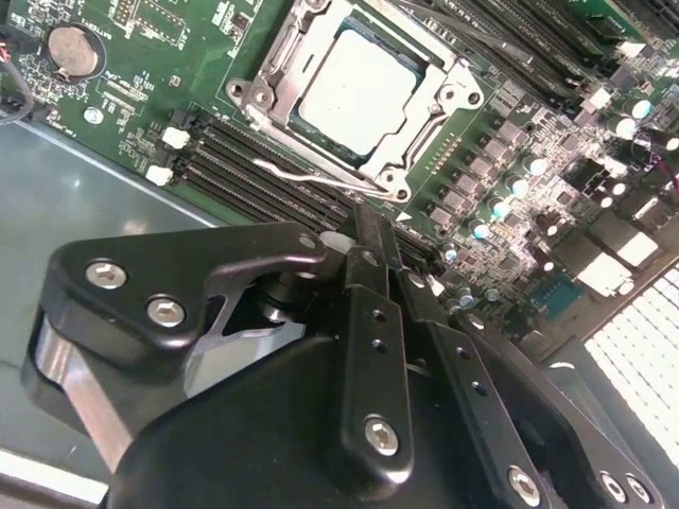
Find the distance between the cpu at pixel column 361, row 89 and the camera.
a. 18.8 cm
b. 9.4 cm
a
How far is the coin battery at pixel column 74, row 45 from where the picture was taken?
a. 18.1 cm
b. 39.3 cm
a
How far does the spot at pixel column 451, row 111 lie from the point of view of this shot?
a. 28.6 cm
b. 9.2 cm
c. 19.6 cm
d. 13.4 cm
c
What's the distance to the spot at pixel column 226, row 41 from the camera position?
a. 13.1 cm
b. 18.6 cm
b
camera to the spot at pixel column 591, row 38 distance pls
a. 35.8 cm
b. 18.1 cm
b
